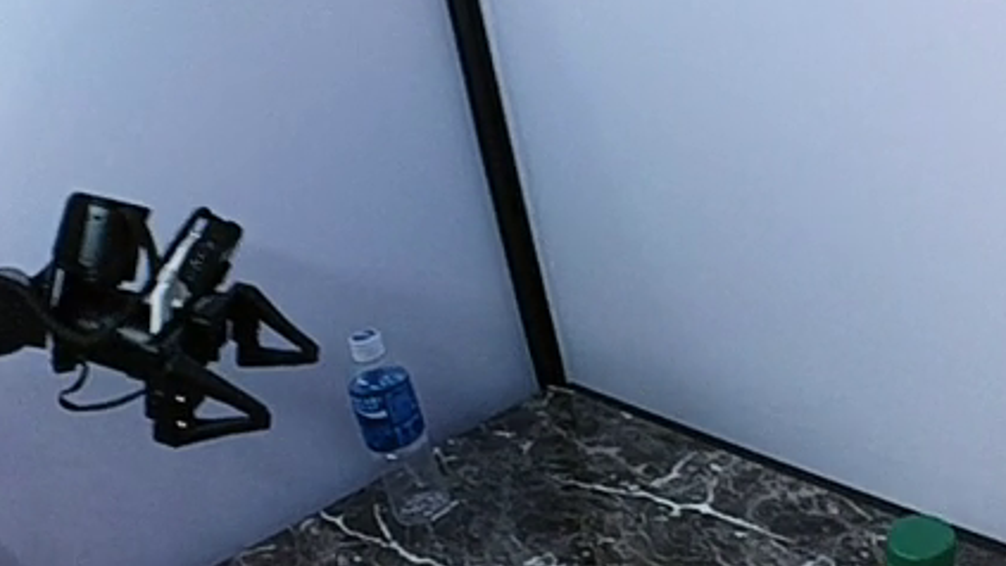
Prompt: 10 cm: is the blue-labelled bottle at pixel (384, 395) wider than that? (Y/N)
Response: N

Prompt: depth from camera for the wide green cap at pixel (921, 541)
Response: 41.1 cm

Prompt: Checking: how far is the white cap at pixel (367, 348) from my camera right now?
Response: 77.2 cm

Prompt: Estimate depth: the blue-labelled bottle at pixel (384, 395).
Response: 76.3 cm

